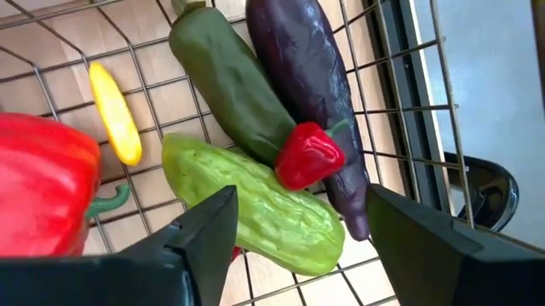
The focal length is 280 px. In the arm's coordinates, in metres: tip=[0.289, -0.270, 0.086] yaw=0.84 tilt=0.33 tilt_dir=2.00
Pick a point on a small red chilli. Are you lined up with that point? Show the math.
Small red chilli: pixel (308, 155)
Where the gripper would land: (280, 183)
Gap right in the image: about 0.012 m
Gap up in the image: about 0.016 m
Image right, in the arm's axes = (cos(yaw), sin(yaw)) = (cos(0.84), sin(0.84)) = (0.667, 0.745)
Image up, in the arm's axes = (-sin(yaw), cos(yaw)) = (-0.745, 0.667)
Move = gap right * image right + gap up * image up = 0.012 * (0.667, 0.745) + 0.016 * (-0.745, 0.667) = (-0.004, 0.020) m
Goal = tip + move = (0.289, -0.270) + (-0.004, 0.020) = (0.285, -0.250) m
Length of the move = sqrt((-0.004)^2 + 0.020^2) = 0.02040 m
Lined up (within 0.02 m)? 0.02040 >= 0.02, so no
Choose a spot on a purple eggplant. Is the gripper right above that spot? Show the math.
Purple eggplant: pixel (311, 93)
Where the gripper would land: (280, 183)
Gap right in the image: about 0.018 m
Gap up in the image: about 0.049 m
Image right, in the arm's axes = (cos(yaw), sin(yaw)) = (cos(0.84), sin(0.84)) = (0.667, 0.745)
Image up, in the arm's axes = (-sin(yaw), cos(yaw)) = (-0.745, 0.667)
Move = gap right * image right + gap up * image up = 0.018 * (0.667, 0.745) + 0.049 * (-0.745, 0.667) = (-0.024, 0.046) m
Goal = tip + move = (0.289, -0.270) + (-0.024, 0.046) = (0.265, -0.224) m
Length of the move = sqrt((-0.024)^2 + 0.046^2) = 0.052 m
Lined up (within 0.02 m)? 0.052 >= 0.02, so no
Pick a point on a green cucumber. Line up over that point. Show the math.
Green cucumber: pixel (255, 200)
Where the gripper would land: (280, 183)
Gap right in the image: about -0.014 m
Gap up in the image: about -0.008 m
Image right, in the arm's axes = (cos(yaw), sin(yaw)) = (cos(0.84), sin(0.84)) = (0.667, 0.745)
Image up, in the arm's axes = (-sin(yaw), cos(yaw)) = (-0.745, 0.667)
Move = gap right * image right + gap up * image up = -0.014 * (0.667, 0.745) + (-0.008) * (-0.745, 0.667) = (-0.003, -0.016) m
Goal = tip + move = (0.289, -0.270) + (-0.003, -0.016) = (0.286, -0.286) m
Length of the move = sqrt((-0.003)^2 + (-0.016)^2) = 0.016 m
Lined up to begin with (within 0.02 m)? 0.016 < 0.02, so yes
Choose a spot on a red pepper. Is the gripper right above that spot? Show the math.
Red pepper: pixel (43, 191)
Where the gripper would land: (280, 183)
Gap right in the image: about -0.105 m
Gap up in the image: about 0.001 m
Image right, in the arm's axes = (cos(yaw), sin(yaw)) = (cos(0.84), sin(0.84)) = (0.667, 0.745)
Image up, in the arm's axes = (-sin(yaw), cos(yaw)) = (-0.745, 0.667)
Move = gap right * image right + gap up * image up = -0.105 * (0.667, 0.745) + 0.001 * (-0.745, 0.667) = (-0.071, -0.078) m
Goal = tip + move = (0.289, -0.270) + (-0.071, -0.078) = (0.218, -0.348) m
Length of the move = sqrt((-0.071)^2 + (-0.078)^2) = 0.105 m
Lined up (within 0.02 m)? 0.105 >= 0.02, so no
